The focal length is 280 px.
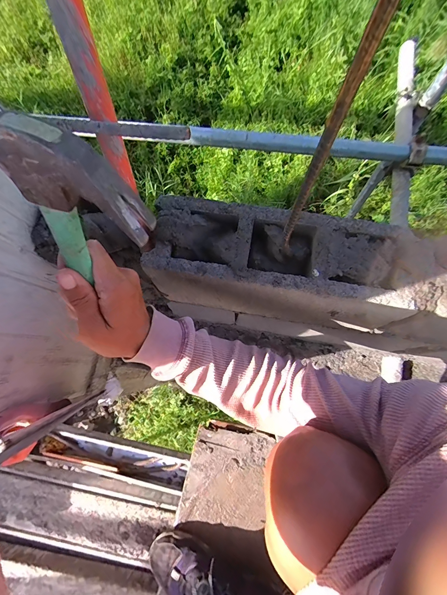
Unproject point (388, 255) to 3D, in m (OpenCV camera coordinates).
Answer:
(0.240, -0.061, 0.402)

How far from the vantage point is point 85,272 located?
0.810 ft

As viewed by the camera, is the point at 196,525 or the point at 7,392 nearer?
the point at 7,392

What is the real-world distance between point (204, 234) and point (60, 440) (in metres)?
0.614

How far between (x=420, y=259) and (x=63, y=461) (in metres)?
0.836

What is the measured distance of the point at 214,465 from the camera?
2.063ft

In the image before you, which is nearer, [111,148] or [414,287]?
[111,148]

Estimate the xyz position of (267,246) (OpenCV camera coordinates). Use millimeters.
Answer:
(68, -79, 428)

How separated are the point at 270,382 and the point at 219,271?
7.04 inches

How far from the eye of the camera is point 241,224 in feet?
1.383

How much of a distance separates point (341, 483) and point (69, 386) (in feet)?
1.837

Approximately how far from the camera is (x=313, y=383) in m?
0.364

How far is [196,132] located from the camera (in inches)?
31.87

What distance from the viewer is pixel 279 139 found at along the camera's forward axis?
2.686ft

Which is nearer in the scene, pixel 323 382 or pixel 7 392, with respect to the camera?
pixel 323 382

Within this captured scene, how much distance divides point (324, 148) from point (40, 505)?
0.875m

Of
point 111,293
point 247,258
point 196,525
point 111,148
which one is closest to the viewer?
point 111,293

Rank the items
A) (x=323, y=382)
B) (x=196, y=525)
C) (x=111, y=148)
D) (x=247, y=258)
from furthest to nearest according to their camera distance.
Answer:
(x=196, y=525) → (x=247, y=258) → (x=323, y=382) → (x=111, y=148)

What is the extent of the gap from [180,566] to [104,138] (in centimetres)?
72.8

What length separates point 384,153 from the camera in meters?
0.822

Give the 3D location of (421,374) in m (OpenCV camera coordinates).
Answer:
(0.546, 0.212, 0.764)

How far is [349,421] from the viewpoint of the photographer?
0.306m

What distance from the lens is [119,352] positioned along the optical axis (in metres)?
0.295
